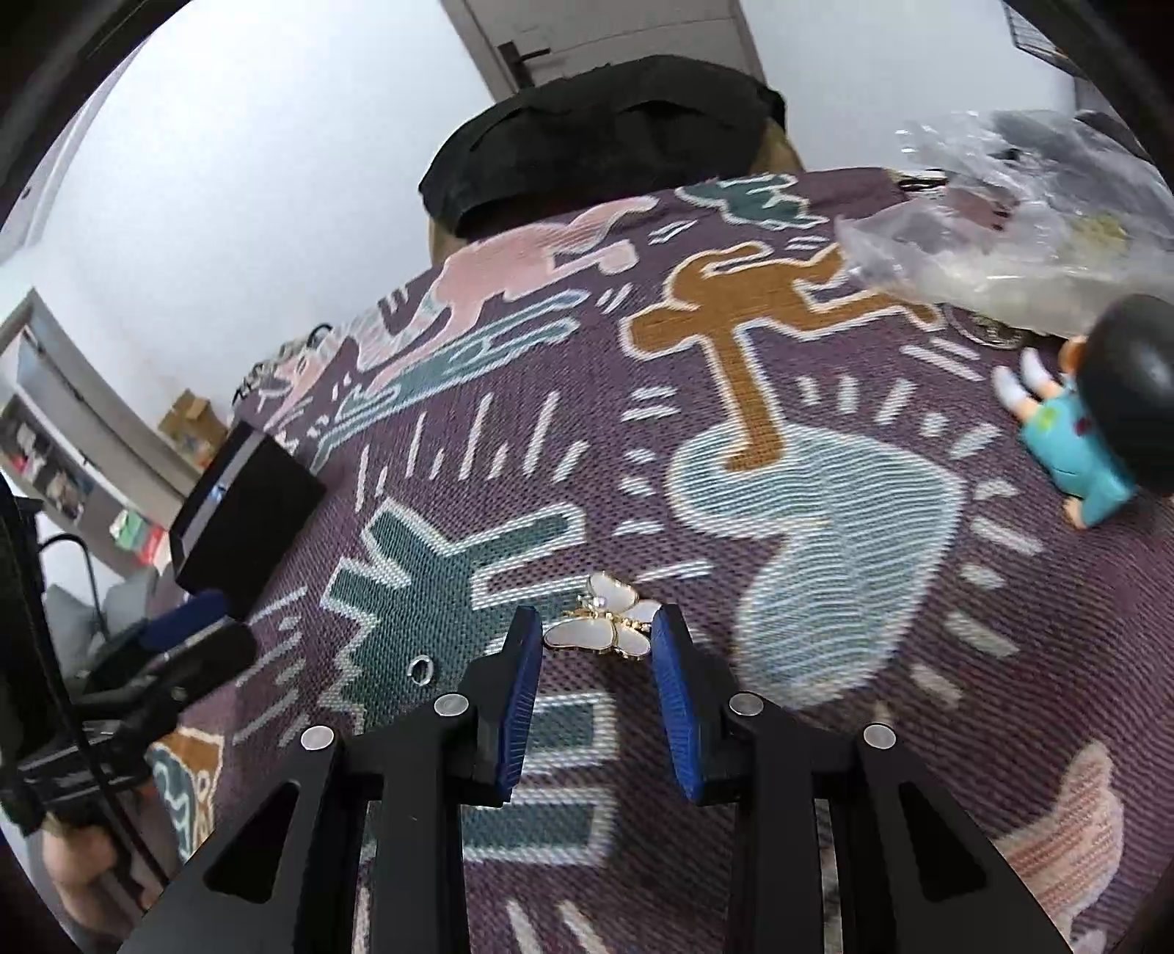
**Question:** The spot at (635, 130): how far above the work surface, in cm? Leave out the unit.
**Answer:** 5.8

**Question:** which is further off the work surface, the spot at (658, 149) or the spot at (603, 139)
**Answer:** spot at (603, 139)

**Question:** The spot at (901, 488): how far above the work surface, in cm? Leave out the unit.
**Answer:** 0.0

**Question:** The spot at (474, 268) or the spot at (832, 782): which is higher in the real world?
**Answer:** spot at (832, 782)

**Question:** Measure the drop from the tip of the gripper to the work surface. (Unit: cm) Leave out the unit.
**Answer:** 1.8

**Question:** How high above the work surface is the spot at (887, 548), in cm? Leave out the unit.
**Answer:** 0.0

